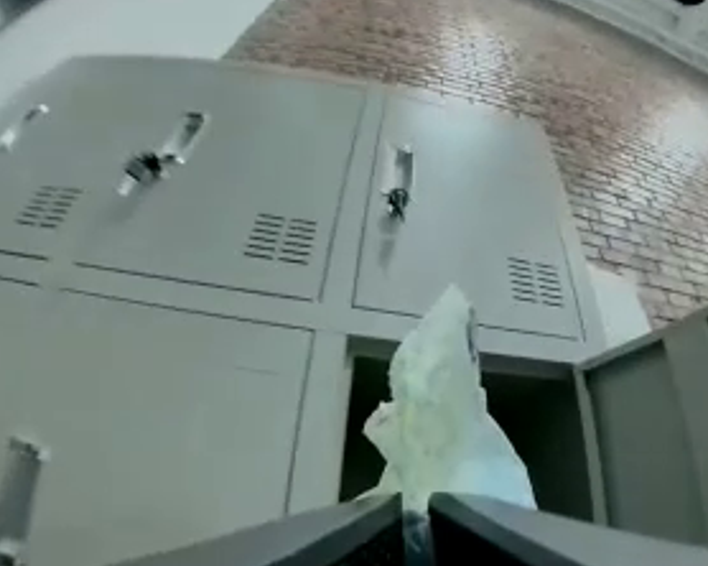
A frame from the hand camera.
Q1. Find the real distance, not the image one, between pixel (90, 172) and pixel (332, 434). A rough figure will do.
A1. approximately 374 mm

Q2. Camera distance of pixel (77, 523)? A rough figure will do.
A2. approximately 230 mm

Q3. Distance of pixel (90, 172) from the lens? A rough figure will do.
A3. approximately 381 mm

